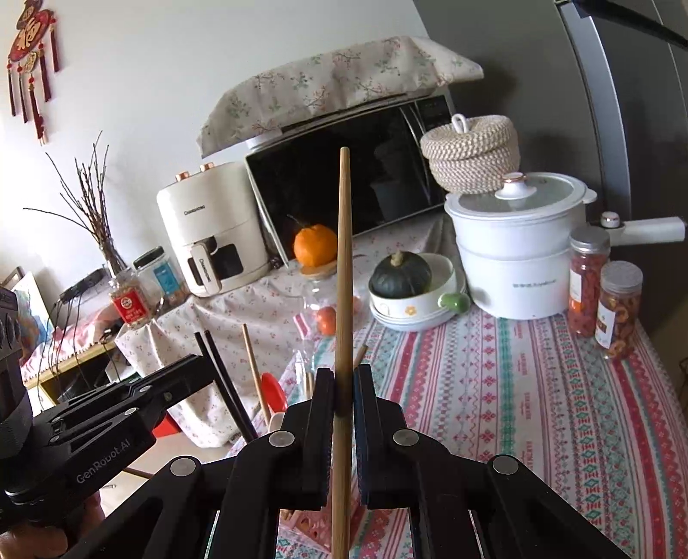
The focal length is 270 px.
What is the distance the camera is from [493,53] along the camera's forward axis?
1.810 ft

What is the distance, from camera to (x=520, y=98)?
56.1 centimetres

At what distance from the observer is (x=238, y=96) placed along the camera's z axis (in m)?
0.502

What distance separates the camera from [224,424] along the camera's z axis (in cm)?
72.1

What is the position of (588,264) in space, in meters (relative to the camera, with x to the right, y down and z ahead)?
(0.301, -0.031, 0.309)

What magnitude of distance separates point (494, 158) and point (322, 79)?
35.5cm

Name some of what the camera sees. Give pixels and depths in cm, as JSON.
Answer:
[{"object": "long wooden chopstick", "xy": [344, 257], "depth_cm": 14.9}]

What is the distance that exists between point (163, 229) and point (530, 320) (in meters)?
1.016

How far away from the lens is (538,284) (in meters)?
0.385

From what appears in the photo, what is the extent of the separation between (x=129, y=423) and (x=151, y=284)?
2.408ft

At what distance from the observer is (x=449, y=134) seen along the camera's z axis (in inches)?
18.03

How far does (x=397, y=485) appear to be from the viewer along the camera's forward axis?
66 mm

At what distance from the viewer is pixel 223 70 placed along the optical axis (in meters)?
0.739

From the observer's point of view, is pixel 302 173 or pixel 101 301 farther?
pixel 101 301

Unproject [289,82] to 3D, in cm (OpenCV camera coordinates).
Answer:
(-10.8, -39.8, 51.2)

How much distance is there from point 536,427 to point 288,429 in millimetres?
325

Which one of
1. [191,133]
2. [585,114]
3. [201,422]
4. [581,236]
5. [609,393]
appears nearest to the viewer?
[609,393]

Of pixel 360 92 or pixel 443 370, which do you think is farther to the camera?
pixel 360 92
